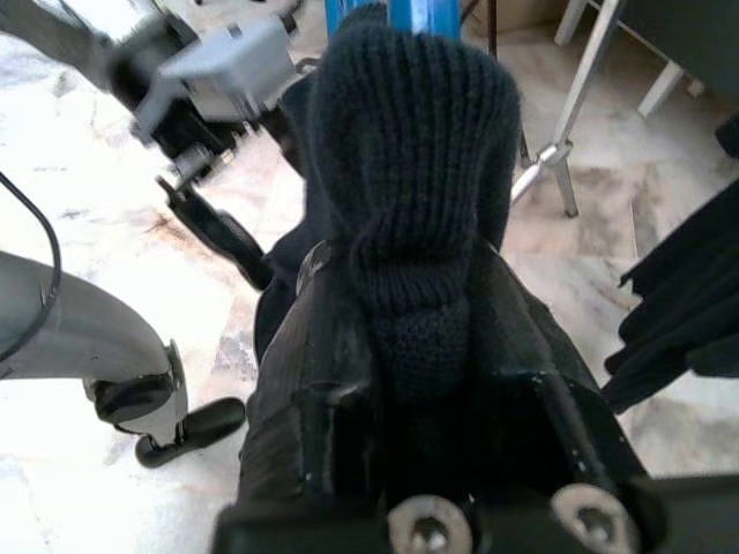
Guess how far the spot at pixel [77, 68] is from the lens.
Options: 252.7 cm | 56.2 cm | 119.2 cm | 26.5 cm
26.5 cm

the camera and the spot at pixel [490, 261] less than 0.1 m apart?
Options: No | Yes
Yes

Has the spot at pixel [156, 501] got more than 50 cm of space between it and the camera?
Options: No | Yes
Yes

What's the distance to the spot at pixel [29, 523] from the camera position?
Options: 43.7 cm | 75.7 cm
75.7 cm

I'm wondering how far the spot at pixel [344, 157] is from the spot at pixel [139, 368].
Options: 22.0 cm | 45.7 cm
45.7 cm

